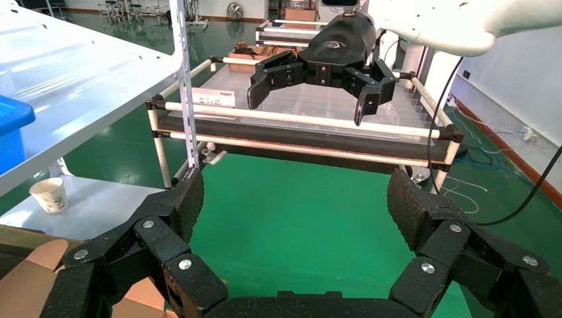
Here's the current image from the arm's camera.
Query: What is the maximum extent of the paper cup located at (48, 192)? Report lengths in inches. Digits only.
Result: 3.8
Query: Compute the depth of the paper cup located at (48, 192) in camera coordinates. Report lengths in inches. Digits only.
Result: 29.9
